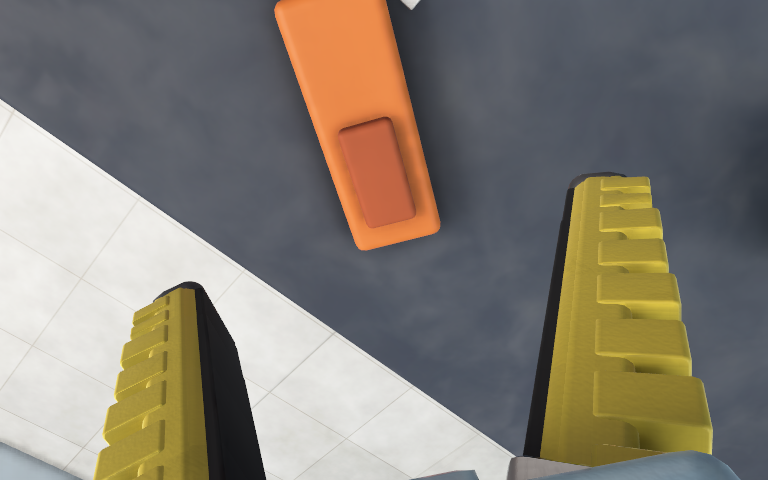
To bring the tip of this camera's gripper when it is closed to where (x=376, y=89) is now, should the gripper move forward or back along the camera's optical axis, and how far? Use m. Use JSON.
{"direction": "forward", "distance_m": 0.059}

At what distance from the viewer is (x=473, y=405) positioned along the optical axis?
0.31 m

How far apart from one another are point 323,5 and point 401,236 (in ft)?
0.36

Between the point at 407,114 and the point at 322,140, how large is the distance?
40 mm

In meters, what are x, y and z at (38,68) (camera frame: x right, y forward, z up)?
(-0.158, 0.213, 0.078)

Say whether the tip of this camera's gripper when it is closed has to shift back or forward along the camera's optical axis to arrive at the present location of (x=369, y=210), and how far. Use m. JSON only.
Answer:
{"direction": "forward", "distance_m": 0.080}

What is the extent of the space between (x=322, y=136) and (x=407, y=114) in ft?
0.13

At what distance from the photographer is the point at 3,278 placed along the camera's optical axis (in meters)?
1.21

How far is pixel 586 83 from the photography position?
0.713 ft

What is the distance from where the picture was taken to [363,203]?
0.717ft

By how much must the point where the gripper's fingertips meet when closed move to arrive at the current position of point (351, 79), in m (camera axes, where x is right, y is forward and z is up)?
(-0.015, 0.057, 0.077)

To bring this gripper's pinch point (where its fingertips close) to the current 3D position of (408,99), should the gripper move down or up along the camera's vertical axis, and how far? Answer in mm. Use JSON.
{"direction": "up", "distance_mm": 71}

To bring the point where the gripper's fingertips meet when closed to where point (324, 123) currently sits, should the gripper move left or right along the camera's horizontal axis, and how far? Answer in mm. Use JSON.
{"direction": "left", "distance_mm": 27}

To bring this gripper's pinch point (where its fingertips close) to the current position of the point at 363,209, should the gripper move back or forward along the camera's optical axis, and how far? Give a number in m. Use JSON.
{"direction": "forward", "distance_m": 0.080}

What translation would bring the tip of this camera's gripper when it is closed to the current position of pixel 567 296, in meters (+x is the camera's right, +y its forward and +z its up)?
(0.033, -0.054, -0.001)

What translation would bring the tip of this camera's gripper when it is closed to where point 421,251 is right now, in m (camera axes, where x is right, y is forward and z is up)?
(0.020, 0.119, 0.003)

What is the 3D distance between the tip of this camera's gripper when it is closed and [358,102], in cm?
9.3

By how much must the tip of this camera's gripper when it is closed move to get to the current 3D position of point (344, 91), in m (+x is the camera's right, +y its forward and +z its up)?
(-0.018, 0.060, 0.073)

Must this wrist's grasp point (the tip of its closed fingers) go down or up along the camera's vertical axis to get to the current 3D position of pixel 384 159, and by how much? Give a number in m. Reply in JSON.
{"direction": "up", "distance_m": 0.045}

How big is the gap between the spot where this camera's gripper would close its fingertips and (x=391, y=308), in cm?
14.0
